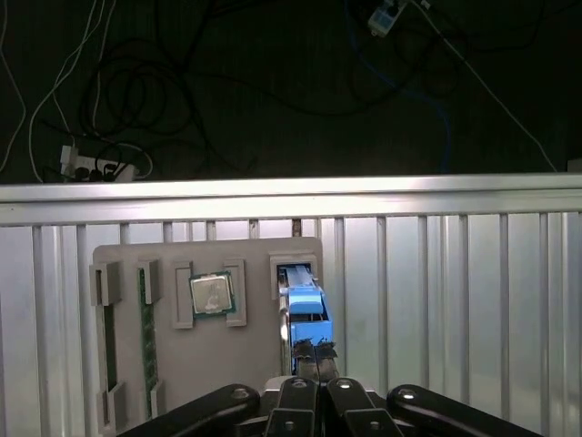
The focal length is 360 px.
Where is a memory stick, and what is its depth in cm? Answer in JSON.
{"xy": [144, 327], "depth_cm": 30.2}
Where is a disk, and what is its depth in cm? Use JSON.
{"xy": [304, 305], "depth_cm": 18.3}
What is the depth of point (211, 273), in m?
0.32
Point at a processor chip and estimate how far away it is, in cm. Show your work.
Pixel: (212, 294)
Endpoints: (209, 274), (214, 314)
Apparent size = √((214 - 209)² + (314 - 274)²) = 40 px
Actual size ≈ 3.6 cm
Depth = focal length × actual size / apparent size = 360 × 3.6 / 40 = 32.4 cm
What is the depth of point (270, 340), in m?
0.33
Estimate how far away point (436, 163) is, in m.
1.19
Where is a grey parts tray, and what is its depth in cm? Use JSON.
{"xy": [255, 336], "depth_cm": 32.8}
